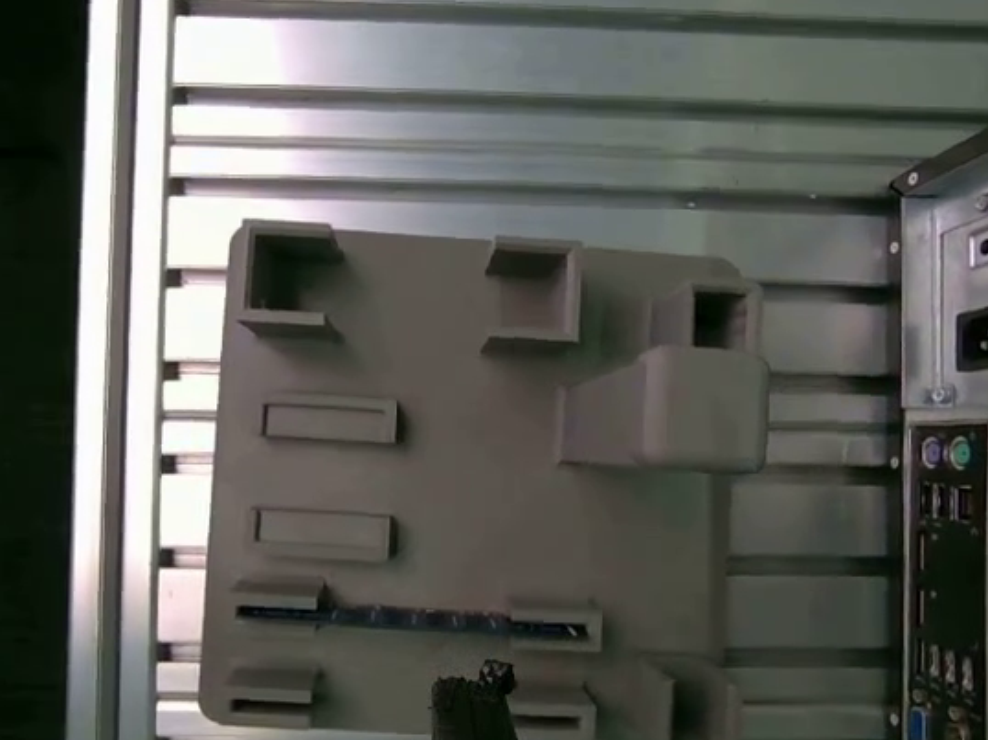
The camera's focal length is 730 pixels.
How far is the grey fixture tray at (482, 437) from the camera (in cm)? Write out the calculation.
Actual span ≈ 21.5 cm
Edges: (216, 470), (727, 505)
Span in pixels = √((727 − 216)² + (505 − 470)²) = 512 px
Depth = focal length × actual span ÷ span in pixels = 730 × 21.5 ÷ 512 = 30.7 cm
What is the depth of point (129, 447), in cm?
30.7
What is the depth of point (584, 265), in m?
0.307
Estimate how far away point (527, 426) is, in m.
0.304
